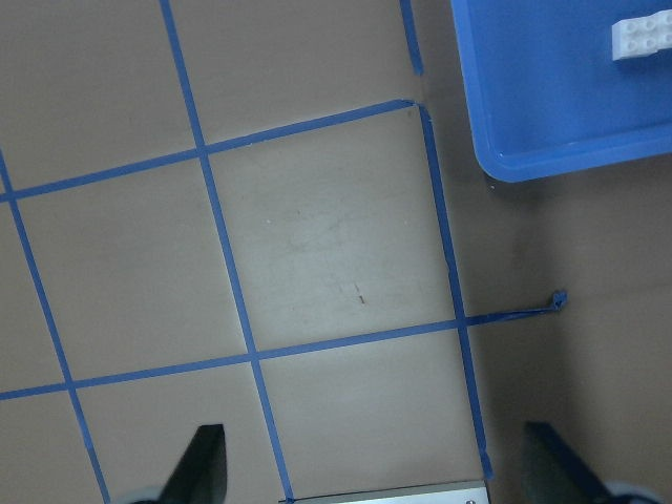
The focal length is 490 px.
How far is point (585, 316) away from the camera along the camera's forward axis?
1.680 ft

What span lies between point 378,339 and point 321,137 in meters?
0.231

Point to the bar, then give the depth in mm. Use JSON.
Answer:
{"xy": [641, 37], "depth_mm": 441}

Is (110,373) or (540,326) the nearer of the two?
(540,326)

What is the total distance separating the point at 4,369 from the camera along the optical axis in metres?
0.611

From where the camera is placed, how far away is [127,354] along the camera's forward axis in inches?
23.08

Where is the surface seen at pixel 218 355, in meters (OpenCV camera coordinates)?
(-0.143, 0.123, 0.572)

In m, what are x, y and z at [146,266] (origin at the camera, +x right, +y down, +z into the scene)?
(-0.225, 0.017, 0.563)

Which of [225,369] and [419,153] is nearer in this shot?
[419,153]

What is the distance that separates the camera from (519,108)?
1.585 feet

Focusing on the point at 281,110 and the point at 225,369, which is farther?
the point at 225,369

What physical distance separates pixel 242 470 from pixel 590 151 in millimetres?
529

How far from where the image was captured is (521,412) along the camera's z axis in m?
0.539

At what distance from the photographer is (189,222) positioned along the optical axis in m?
0.547

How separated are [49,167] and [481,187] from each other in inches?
19.00

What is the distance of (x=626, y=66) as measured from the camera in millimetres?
465

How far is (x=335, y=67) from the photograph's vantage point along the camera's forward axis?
1.634ft

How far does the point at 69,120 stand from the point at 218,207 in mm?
195
